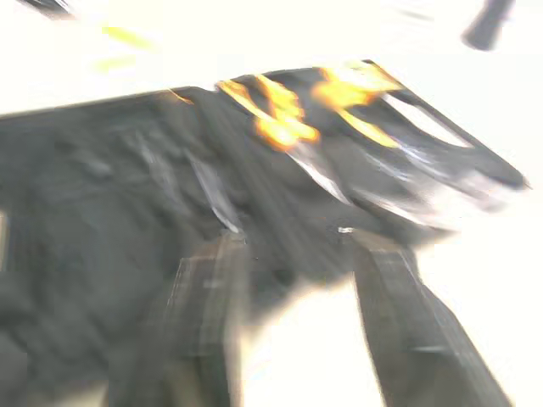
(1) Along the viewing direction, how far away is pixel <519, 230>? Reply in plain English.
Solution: I'd say 23.3 cm.
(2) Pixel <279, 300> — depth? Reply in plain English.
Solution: Around 18.3 cm.
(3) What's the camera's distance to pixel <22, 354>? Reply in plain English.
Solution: 15.1 cm, roughly.
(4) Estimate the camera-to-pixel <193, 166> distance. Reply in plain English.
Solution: 23.9 cm.
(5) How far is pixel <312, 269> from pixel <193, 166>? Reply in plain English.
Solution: It's about 11.6 cm.
